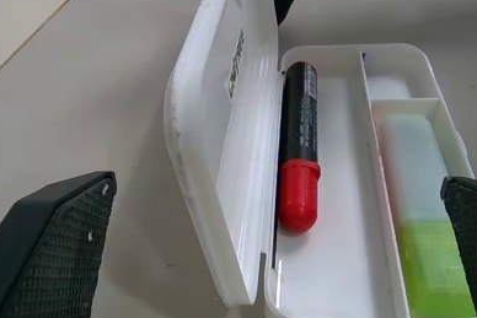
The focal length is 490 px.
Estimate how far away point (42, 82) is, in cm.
31.7
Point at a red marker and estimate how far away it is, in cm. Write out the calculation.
Position in the image: (301, 171)
Edge pixels: (280, 147), (316, 148)
Apparent size = sqrt((316 - 280)**2 + (148 - 147)**2) = 36 px
Actual size ~ 1.6 cm
Distance = focal length * actual size / apparent size = 490 * 1.6 / 36 = 21.8 cm
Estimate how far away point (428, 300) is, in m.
0.162
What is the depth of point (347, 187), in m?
0.219
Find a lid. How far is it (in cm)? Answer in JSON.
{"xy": [214, 176], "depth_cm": 12.3}
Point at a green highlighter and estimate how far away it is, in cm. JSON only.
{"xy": [438, 292], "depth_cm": 16.2}
